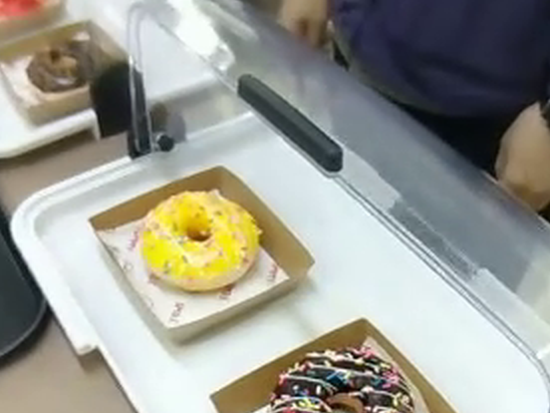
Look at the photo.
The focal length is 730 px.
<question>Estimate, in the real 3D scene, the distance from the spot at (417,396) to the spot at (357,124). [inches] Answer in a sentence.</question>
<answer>The actual distance between the spot at (417,396) and the spot at (357,124) is close to 7 in.</answer>
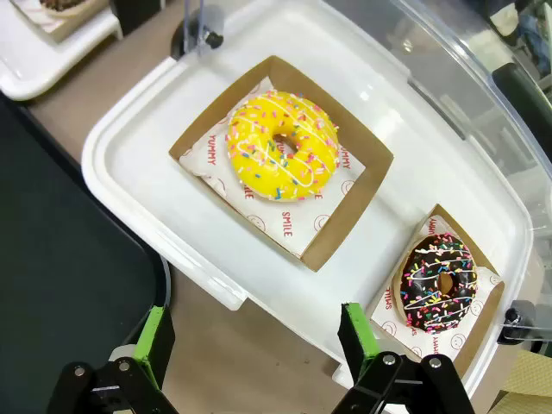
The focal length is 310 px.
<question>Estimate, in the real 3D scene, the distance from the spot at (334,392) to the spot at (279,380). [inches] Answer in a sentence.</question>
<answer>The actual distance between the spot at (334,392) and the spot at (279,380) is close to 2 in.</answer>
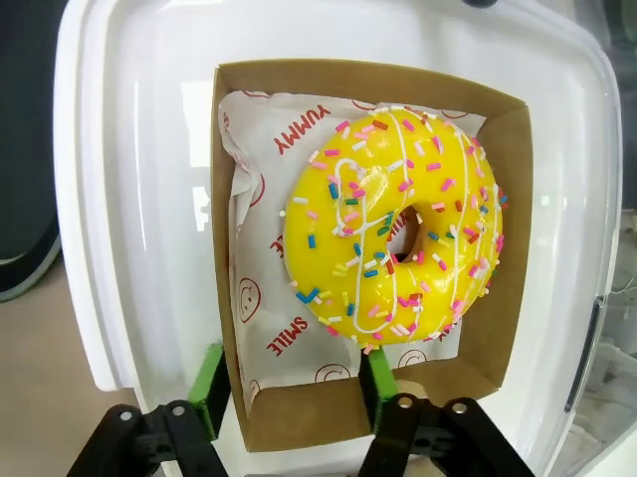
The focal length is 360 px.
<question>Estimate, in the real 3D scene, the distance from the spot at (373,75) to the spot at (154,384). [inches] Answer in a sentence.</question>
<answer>The actual distance between the spot at (373,75) and the spot at (154,384) is close to 6 in.</answer>
